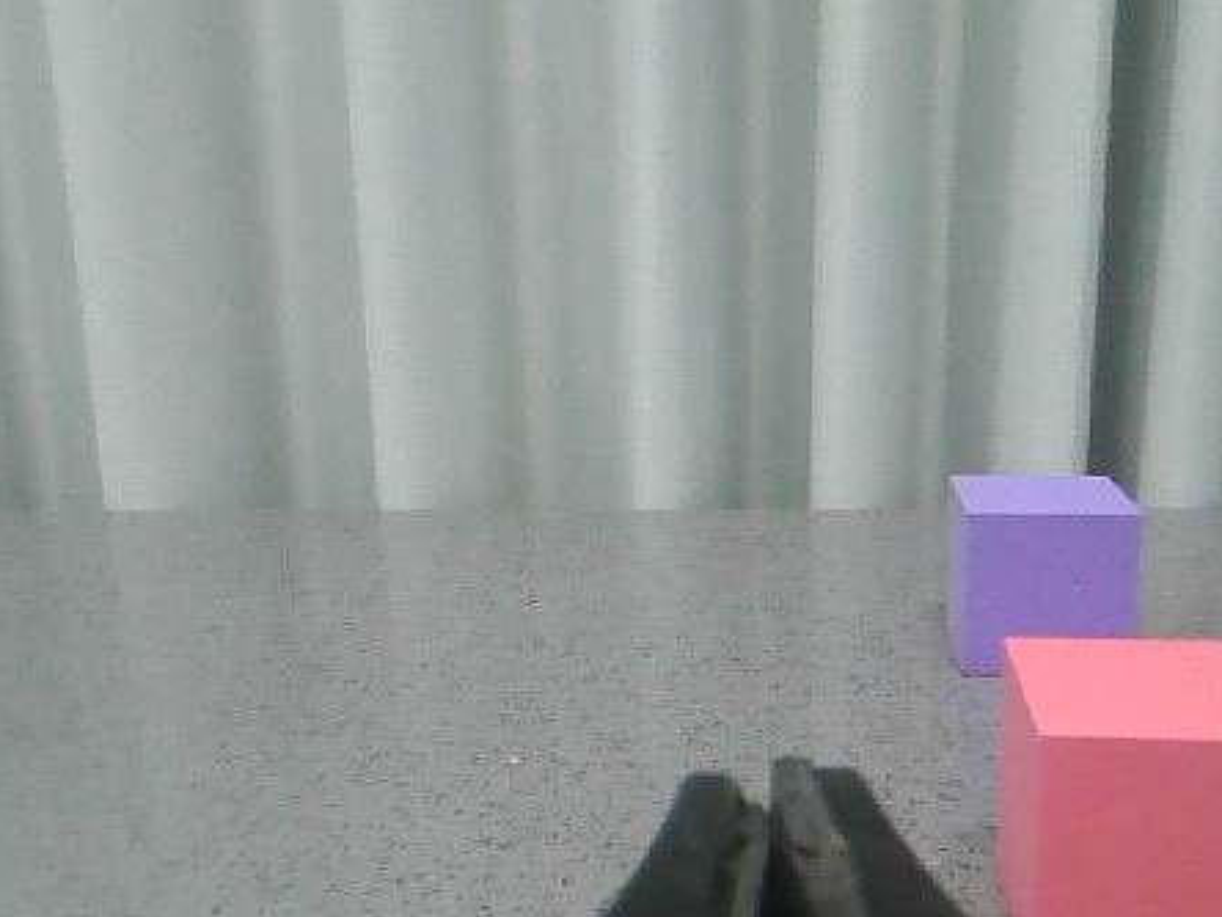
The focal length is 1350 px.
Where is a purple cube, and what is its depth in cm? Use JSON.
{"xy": [1041, 546], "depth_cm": 46.7}
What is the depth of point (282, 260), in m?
0.71
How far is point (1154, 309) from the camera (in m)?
0.70
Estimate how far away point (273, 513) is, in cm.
71.7
